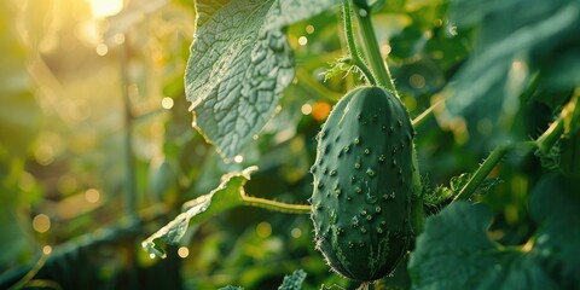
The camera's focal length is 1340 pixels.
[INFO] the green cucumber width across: 50 millimeters
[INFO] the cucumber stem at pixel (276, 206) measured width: 5 millimeters
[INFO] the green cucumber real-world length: 100 millimeters
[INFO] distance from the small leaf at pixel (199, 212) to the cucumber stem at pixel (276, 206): 54 millimeters
